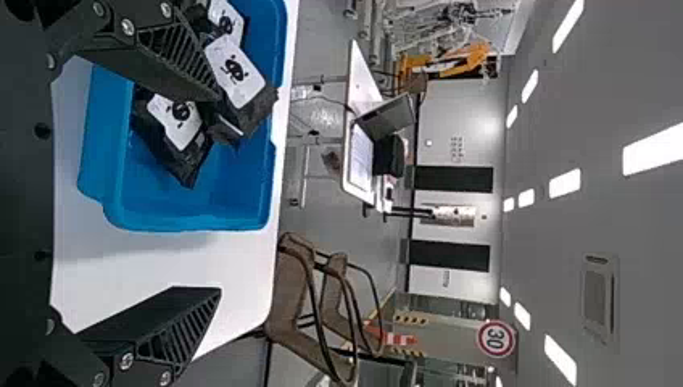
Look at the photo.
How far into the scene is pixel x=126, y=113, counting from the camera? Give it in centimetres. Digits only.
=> 26.2
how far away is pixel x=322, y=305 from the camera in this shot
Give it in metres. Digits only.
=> 1.973
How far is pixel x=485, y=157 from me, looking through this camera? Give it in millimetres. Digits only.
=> 8244
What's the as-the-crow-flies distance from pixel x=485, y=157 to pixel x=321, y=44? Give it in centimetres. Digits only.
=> 634.3
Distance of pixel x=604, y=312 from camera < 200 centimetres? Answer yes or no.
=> No
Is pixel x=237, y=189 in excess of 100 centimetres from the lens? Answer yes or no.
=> No
